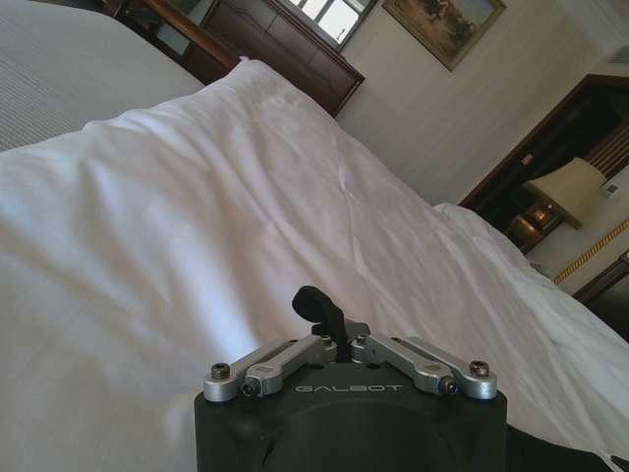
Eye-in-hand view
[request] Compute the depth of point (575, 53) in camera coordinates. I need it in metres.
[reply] 3.211 metres
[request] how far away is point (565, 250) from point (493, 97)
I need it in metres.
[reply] 1.580 metres
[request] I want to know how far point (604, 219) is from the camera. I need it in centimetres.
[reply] 235.4 centimetres
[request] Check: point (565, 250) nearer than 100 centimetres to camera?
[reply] no
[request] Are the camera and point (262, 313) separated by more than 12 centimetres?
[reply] yes
